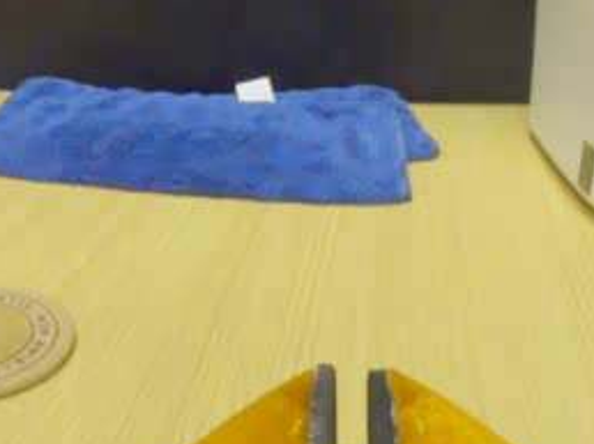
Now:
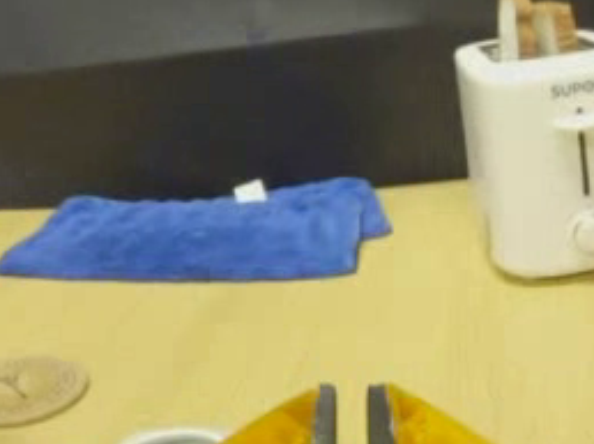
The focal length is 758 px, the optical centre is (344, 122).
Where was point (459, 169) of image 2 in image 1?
[516, 90]
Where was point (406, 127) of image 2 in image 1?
[449, 35]
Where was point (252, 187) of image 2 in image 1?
[257, 86]
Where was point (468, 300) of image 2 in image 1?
[563, 242]
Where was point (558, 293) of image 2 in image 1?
out of view
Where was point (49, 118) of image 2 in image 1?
out of view
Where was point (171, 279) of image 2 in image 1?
[168, 185]
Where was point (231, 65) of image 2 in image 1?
out of view
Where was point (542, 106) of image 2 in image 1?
out of view
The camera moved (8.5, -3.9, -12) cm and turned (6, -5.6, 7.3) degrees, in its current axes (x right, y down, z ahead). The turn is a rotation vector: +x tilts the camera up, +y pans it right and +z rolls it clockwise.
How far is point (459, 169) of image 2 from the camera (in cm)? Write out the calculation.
In image 1: (516, 90)
Lens distortion: too large to triangulate
Estimated depth ≈ 76.9 cm
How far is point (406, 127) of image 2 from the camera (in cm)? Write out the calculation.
In image 1: (449, 35)
Lens distortion: too large to triangulate
Estimated depth ≈ 76.7 cm
